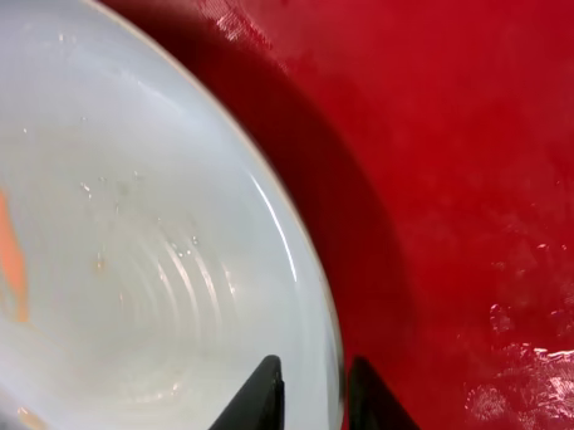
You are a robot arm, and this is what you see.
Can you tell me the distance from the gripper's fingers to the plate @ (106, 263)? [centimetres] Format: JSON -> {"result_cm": 7.2}
